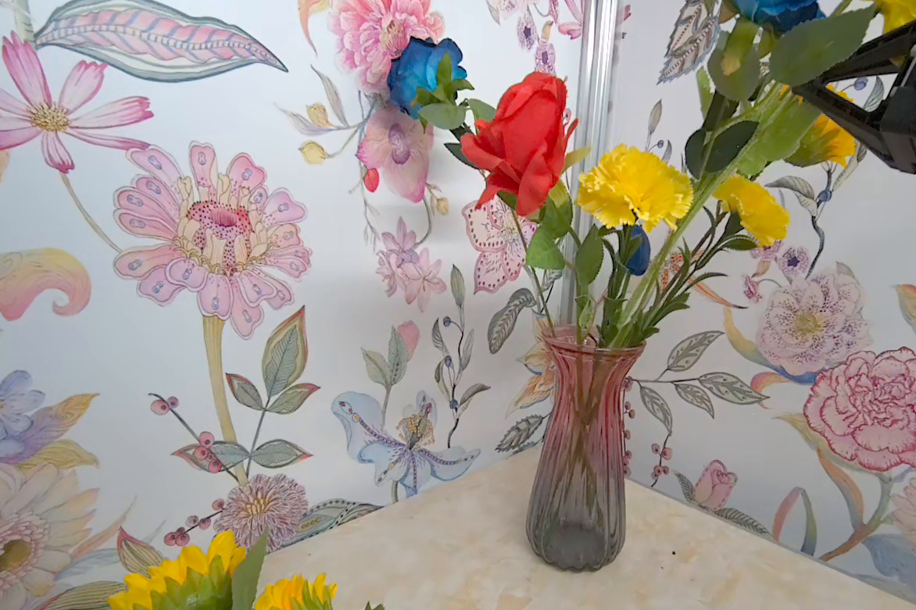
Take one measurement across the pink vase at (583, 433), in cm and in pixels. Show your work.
Real span ≈ 20.8 cm
Edge pixels: (570, 569), (592, 346)
Apparent span = √((592 − 570)² + (569 − 346)²) = 224 px
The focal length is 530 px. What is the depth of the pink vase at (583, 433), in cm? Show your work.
Depth = focal length × real span / apparent span = 530 × 20.8 / 224 = 49.2 cm
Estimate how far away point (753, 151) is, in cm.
35.8
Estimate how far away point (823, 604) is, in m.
0.50
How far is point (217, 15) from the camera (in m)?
0.41
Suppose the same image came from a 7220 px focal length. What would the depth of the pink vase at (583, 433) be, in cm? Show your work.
Depth = focal length × real span / apparent span = 7220 × 20.8 / 224 = 670.4 cm
